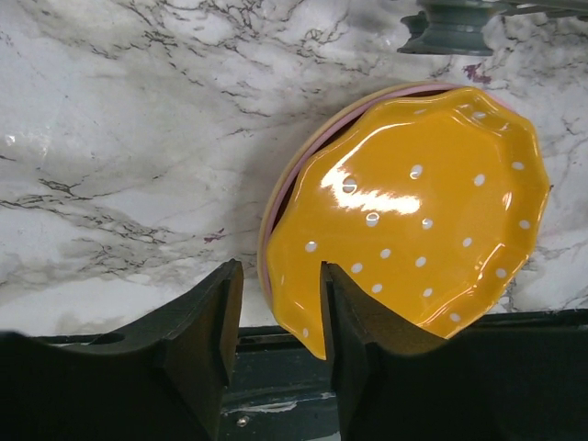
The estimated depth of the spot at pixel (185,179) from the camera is 20.7 centimeters.
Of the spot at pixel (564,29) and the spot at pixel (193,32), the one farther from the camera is the spot at pixel (564,29).
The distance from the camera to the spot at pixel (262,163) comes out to 21.8 centimeters.
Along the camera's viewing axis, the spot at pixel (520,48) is 24.1 centimeters out.
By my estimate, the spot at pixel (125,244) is 21.3 centimeters from the camera.
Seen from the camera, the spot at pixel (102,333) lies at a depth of 23.5 centimeters.
